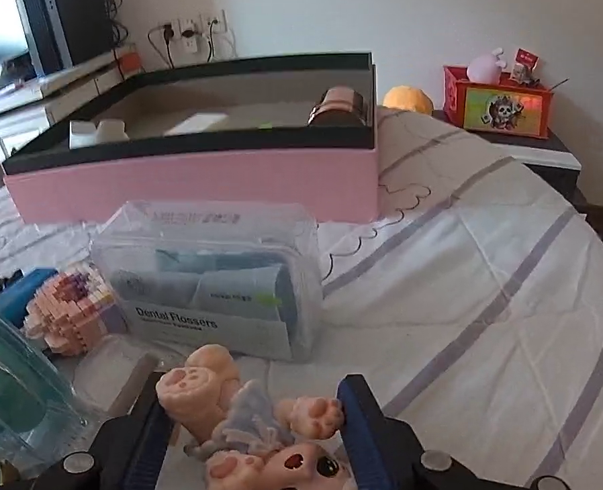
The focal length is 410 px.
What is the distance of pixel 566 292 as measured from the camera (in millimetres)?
178

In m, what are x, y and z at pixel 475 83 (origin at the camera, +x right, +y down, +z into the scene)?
(0.527, -0.484, 1.094)

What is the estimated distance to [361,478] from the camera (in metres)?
0.083

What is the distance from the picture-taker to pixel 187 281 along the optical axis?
0.500 feet

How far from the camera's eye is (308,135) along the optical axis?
22.2cm

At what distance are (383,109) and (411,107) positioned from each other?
0.772 metres

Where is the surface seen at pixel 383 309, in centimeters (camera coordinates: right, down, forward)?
(3.7, 2.8, 18.3)

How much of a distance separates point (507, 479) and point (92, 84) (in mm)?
1412

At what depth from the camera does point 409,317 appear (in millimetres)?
177

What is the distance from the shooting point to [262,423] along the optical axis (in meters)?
0.097

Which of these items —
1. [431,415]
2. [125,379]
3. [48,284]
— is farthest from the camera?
[48,284]

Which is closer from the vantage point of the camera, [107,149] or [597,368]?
[597,368]

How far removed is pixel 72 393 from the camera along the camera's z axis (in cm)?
13.3

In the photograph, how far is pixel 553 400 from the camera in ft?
0.434

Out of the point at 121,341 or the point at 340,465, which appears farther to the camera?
the point at 121,341

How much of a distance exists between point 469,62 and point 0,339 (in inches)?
58.29

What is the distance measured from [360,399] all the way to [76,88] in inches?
51.68

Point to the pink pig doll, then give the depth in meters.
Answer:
(295, 484), 0.085 meters
